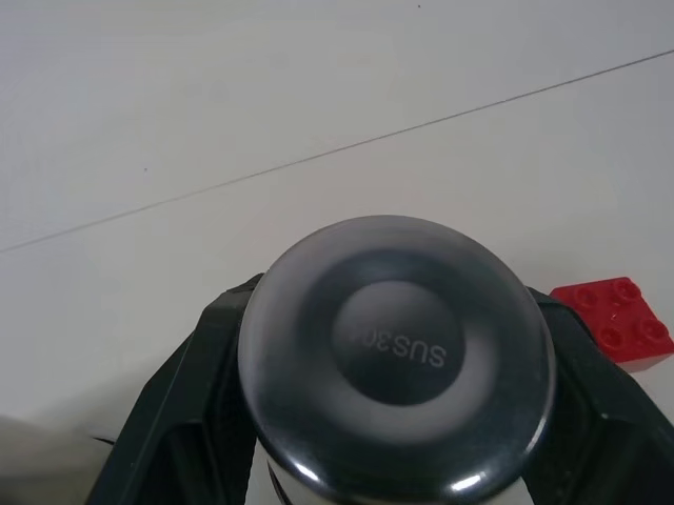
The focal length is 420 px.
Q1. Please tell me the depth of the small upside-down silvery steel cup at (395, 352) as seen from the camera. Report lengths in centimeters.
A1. roughly 6.2 centimeters

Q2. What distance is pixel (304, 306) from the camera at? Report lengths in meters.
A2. roughly 0.064 meters

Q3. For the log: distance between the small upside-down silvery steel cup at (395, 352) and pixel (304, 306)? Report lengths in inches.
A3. roughly 0.6 inches

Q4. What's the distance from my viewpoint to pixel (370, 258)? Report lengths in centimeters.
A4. roughly 6.8 centimeters

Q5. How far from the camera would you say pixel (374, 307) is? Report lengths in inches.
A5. roughly 2.5 inches

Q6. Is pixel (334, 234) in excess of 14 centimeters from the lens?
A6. no

